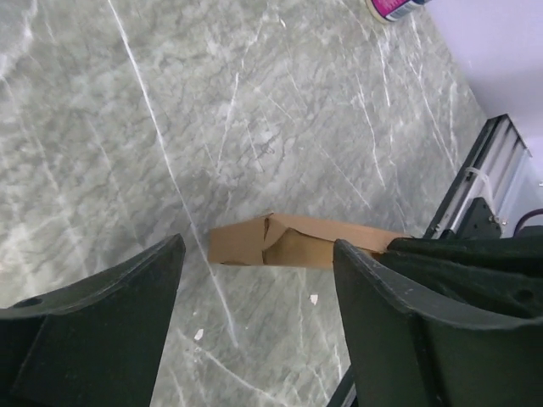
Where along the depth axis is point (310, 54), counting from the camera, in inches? 13 in
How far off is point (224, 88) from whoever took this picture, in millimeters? 278 mm
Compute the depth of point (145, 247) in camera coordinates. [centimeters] 23 cm
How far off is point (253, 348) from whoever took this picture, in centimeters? 26 cm
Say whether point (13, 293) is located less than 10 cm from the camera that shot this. no
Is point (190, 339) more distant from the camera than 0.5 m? no
